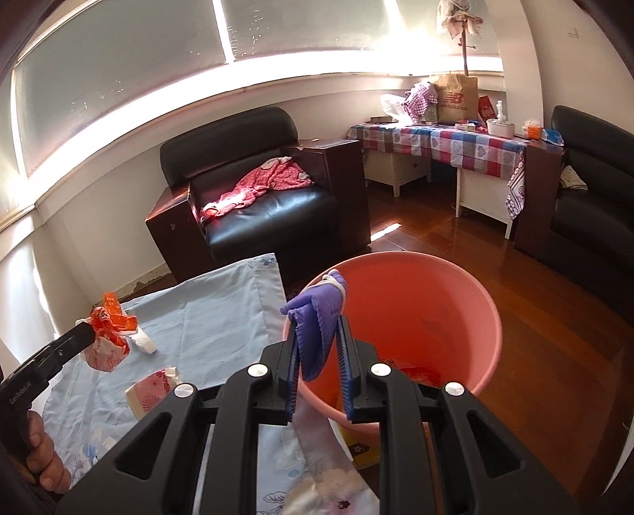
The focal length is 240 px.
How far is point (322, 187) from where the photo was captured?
1.048 metres

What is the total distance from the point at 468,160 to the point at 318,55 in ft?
4.030

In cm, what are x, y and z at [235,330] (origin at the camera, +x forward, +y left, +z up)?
(30.6, 11.2, -9.4)

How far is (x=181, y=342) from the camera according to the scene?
0.994 ft

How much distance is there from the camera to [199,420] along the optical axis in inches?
2.38

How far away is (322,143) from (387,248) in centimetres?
60.4

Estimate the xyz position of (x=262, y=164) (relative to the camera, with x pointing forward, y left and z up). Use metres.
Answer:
(1.219, 0.297, 0.518)

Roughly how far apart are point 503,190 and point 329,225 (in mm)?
919

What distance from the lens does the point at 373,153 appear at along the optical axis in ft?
5.482

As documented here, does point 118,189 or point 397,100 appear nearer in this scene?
point 118,189

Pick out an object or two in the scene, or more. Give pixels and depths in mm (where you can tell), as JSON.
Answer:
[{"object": "pink patterned packet", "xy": [153, 394]}, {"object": "pink bucket", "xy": [456, 301], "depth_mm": 267}, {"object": "black sofa", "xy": [594, 198]}, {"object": "checked-cloth side table", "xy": [444, 147], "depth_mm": 1104}, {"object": "purple glove", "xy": [317, 321], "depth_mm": 102}]

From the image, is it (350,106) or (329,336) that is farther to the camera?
(350,106)

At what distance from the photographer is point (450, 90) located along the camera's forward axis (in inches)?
44.29

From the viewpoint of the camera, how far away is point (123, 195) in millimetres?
1083

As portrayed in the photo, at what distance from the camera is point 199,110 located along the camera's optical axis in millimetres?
1086

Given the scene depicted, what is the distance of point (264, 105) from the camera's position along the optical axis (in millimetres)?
1269

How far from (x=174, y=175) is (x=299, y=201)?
72.8 centimetres

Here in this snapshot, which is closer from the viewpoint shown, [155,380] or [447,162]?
[155,380]
